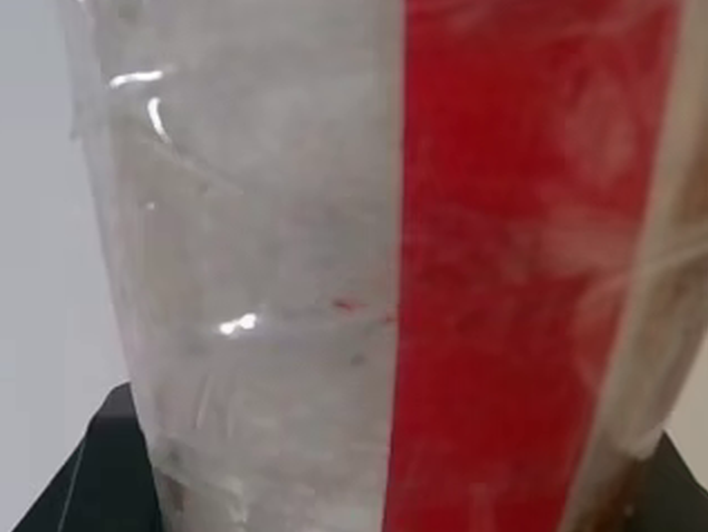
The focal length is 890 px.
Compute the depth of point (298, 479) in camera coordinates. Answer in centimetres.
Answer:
Approx. 6.5 cm
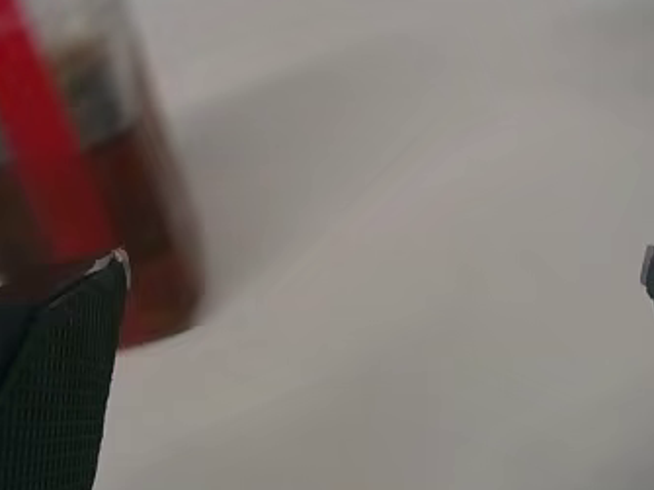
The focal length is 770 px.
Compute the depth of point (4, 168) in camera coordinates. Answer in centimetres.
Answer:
Approx. 14.8 cm
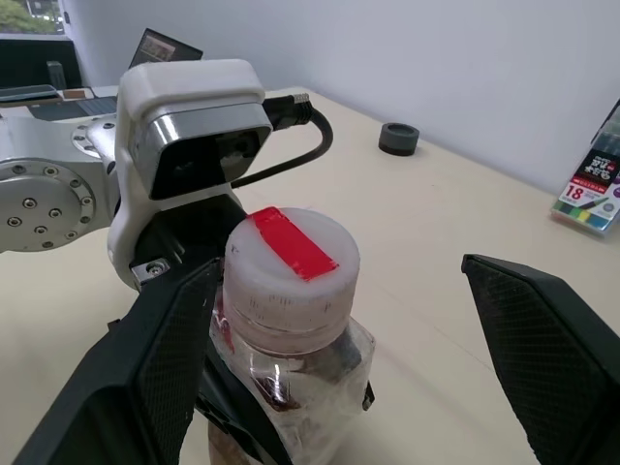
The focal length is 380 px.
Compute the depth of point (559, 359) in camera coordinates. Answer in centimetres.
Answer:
Approx. 6.6 cm
